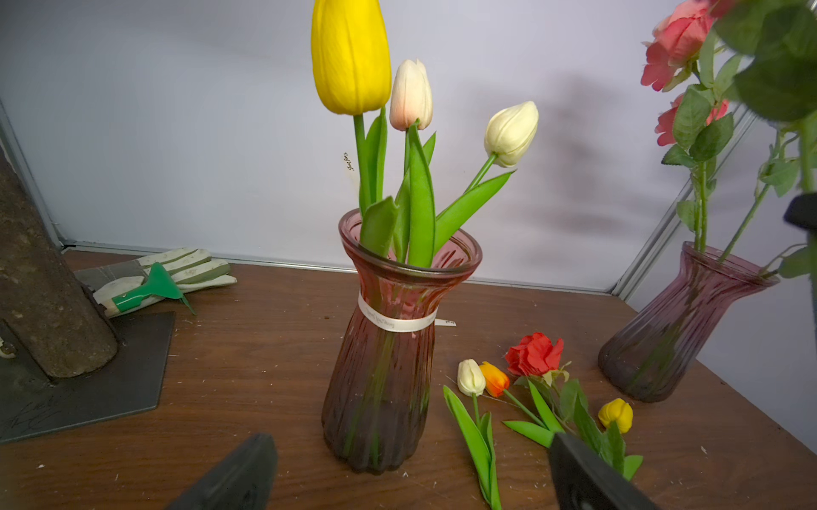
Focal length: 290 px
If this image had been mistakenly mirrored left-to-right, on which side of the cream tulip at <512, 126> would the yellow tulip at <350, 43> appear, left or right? right
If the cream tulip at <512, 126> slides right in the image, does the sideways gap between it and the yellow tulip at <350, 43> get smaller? no
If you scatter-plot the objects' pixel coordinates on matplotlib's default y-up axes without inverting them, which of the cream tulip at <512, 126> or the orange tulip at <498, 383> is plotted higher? the orange tulip
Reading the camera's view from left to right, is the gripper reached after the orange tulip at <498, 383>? no
